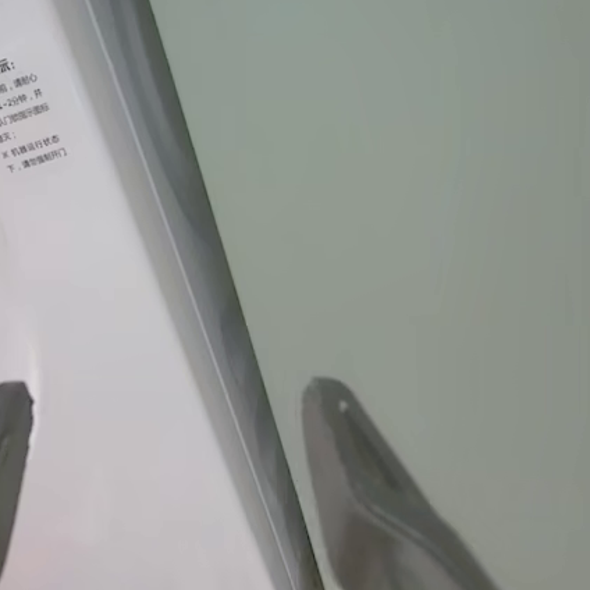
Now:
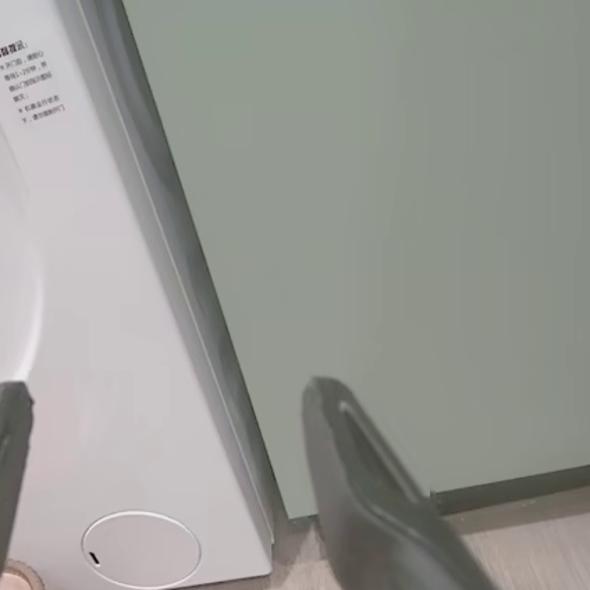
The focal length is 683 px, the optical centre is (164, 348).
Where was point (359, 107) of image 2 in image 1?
[478, 156]
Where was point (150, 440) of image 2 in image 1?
[173, 558]
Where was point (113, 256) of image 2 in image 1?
[130, 343]
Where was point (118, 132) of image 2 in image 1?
[141, 183]
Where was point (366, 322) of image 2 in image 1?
[461, 428]
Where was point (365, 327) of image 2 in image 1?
[458, 434]
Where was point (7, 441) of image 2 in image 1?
on the gripper
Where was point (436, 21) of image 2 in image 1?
out of view
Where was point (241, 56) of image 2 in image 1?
[316, 83]
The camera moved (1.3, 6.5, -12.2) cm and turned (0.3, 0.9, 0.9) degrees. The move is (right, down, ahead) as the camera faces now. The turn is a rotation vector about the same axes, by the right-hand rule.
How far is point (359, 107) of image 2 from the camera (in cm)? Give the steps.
Same point in image 1: (478, 156)
Lens distortion: small
Without the rotation = (478, 156) rotated by (-0.3, -0.9, -0.9) degrees = (462, 156)
Disparity in x = 462 - 359 = 103 px
Pixels from centre = 462 - 164 = 298 px
Depth = (focal length × move right - pixels from centre × move ahead) / disparity = (683 × 1.3 - 298 × (-12.2)) / 103 = (887.9 - (-3635.6)) / 103 = 4523.5 / 103 = 43.9 cm
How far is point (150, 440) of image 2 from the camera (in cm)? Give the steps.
Same point in image 1: (173, 558)
Lens distortion: small
Without the rotation = (173, 558) rotated by (-0.3, -0.9, -0.9) degrees = (166, 562)
Disparity in y = 562 - 440 = 122 px
Pixels from centre = 562 - 348 = 214 px
Depth = (focal length × move down - pixels from centre × move ahead) / disparity = (683 × 6.5 - 214 × (-12.2)) / 122 = (4439.5 - (-2610.8)) / 122 = 7050.3 / 122 = 57.8 cm
